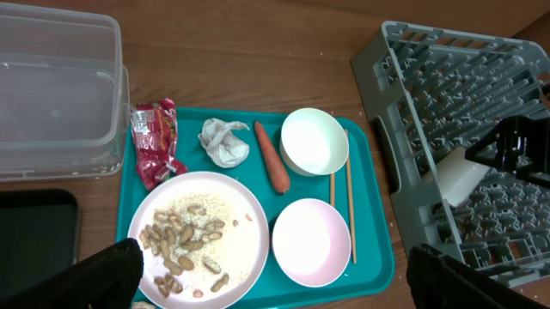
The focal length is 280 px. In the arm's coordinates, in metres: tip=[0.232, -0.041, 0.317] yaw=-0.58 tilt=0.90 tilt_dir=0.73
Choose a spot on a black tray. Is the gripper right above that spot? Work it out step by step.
Black tray: pixel (35, 232)
Where the gripper would land: (202, 267)
Gap right in the image ≈ -0.205 m
Gap up in the image ≈ 0.037 m
Image right, in the arm's axes = (cos(yaw), sin(yaw)) = (cos(-0.58), sin(-0.58)) = (0.836, -0.548)
Image up, in the arm's axes = (-sin(yaw), cos(yaw)) = (0.548, 0.836)
Move = gap right × image right + gap up × image up = -0.205 × (0.836, -0.548) + 0.037 × (0.548, 0.836) = (-0.151, 0.143) m
Goal = tip + move = (0.232, -0.041) + (-0.151, 0.143) = (0.081, 0.102) m
Length of the move = √((-0.151)² + 0.143²) = 0.208 m
Lined up (within 0.02 m)? 0.208 ≥ 0.02, so no
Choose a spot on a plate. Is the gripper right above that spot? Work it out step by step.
Plate: pixel (232, 224)
Where the gripper would land: (202, 267)
Gap right in the image ≈ 0.037 m
Gap up in the image ≈ 0.059 m
Image right, in the arm's axes = (cos(yaw), sin(yaw)) = (cos(-0.58), sin(-0.58)) = (0.836, -0.548)
Image up, in the arm's axes = (-sin(yaw), cos(yaw)) = (0.548, 0.836)
Move = gap right × image right + gap up × image up = 0.037 × (0.836, -0.548) + 0.059 × (0.548, 0.836) = (0.063, 0.029) m
Goal = tip + move = (0.232, -0.041) + (0.063, 0.029) = (0.295, -0.012) m
Length of the move = √(0.063² + 0.029²) = 0.069 m
Lined up (within 0.02 m)? 0.069 ≥ 0.02, so no
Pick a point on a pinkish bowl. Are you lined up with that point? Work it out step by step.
Pinkish bowl: pixel (314, 240)
Where the gripper would land: (202, 267)
Gap right in the image ≈ 0.163 m
Gap up in the image ≈ 0.040 m
Image right, in the arm's axes = (cos(yaw), sin(yaw)) = (cos(-0.58), sin(-0.58)) = (0.836, -0.548)
Image up, in the arm's axes = (-sin(yaw), cos(yaw)) = (0.548, 0.836)
Move = gap right × image right + gap up × image up = 0.163 × (0.836, -0.548) + 0.040 × (0.548, 0.836) = (0.158, -0.056) m
Goal = tip + move = (0.232, -0.041) + (0.158, -0.056) = (0.390, -0.097) m
Length of the move = √(0.158² + (-0.056)²) = 0.168 m
Lined up (within 0.02 m)? 0.168 ≥ 0.02, so no
